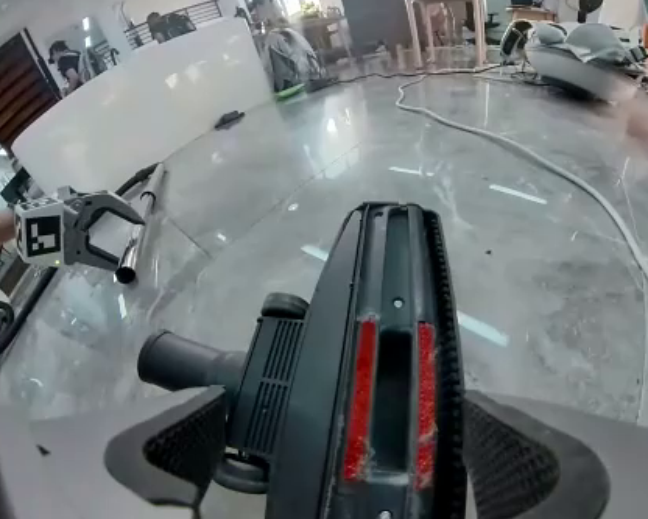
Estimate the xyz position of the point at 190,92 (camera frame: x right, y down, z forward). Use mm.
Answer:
(-753, -940, 1096)

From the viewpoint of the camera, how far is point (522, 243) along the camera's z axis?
0.16 meters

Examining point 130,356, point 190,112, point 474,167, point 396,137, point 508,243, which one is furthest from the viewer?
point 190,112

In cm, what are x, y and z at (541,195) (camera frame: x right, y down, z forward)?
(23.0, -7.3, 19.1)

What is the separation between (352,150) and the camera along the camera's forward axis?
14.96 inches

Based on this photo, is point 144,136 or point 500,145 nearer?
point 500,145

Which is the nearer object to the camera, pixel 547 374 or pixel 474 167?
pixel 547 374

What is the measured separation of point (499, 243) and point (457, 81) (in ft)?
2.59

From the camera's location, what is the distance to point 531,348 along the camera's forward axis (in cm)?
11.0

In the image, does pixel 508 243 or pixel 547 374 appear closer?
pixel 547 374

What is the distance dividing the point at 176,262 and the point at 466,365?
1.165 ft

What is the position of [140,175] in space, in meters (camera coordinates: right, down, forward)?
(-0.831, -0.390, 0.907)

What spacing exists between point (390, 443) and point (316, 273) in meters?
0.15

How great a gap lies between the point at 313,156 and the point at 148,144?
3.899ft

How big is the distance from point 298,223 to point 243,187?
0.640ft

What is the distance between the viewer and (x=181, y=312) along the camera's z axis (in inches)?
9.15

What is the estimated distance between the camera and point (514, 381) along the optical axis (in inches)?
4.05

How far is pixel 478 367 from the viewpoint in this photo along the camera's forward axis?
0.383 ft

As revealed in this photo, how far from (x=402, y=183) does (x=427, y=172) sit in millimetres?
39

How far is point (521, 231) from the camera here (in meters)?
0.17

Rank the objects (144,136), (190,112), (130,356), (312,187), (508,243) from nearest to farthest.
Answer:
(508,243), (130,356), (312,187), (144,136), (190,112)

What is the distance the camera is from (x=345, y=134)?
447 mm

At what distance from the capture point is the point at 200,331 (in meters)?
0.21
